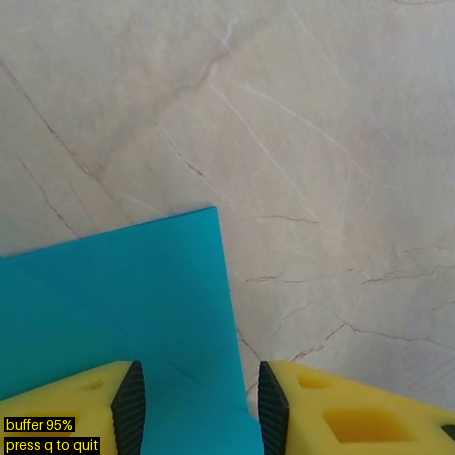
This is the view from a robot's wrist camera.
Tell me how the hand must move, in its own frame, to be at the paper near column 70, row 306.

left 2.6 centimeters, up 1.9 centimeters, forward 0.2 centimeters

